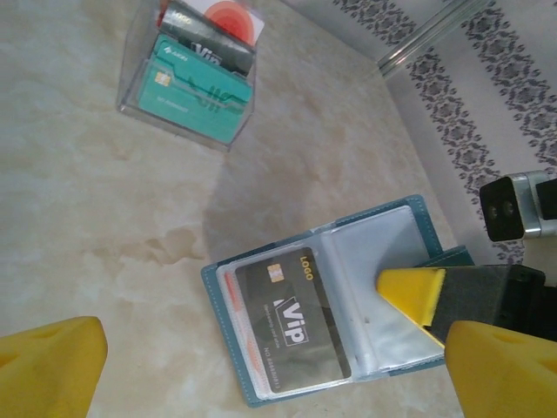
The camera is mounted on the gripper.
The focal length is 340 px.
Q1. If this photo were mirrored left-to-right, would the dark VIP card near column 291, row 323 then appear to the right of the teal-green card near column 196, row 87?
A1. No

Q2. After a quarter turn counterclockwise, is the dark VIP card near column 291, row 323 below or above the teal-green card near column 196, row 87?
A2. Above

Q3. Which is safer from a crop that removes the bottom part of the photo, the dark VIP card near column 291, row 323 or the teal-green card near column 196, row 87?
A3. The teal-green card

